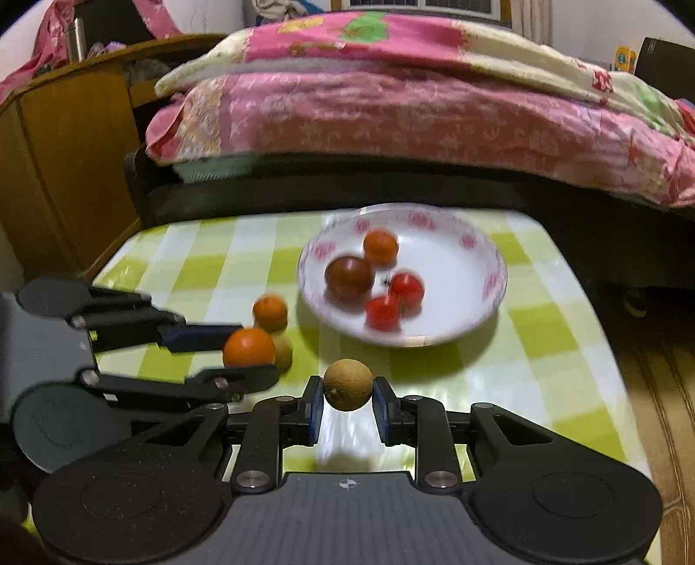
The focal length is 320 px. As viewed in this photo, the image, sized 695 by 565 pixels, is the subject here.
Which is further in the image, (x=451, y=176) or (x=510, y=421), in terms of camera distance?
(x=451, y=176)

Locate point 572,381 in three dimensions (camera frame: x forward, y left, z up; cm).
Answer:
(20.6, -17.7, -6.0)

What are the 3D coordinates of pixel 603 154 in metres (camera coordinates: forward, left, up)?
(0.288, -0.332, 0.198)

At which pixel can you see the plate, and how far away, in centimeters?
(486, 304), 23.9 centimeters

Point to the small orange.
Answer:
(271, 310)

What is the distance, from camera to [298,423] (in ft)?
0.316

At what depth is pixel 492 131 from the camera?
0.311 m

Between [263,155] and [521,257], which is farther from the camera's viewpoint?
[263,155]

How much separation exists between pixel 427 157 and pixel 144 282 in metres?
0.368

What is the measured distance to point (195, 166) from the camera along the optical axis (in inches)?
15.57

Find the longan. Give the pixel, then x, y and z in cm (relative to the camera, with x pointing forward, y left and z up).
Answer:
[349, 383], at (14.1, 0.0, -3.5)

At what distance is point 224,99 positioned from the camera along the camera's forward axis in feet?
1.087

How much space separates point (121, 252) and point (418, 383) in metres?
0.421

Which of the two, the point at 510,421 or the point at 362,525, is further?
the point at 510,421

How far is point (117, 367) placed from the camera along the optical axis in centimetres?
24.4

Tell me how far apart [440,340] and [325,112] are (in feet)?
0.935

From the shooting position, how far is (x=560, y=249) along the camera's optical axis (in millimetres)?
389

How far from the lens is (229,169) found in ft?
1.289

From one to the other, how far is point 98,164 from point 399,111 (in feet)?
2.544

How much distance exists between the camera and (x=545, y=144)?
304 millimetres
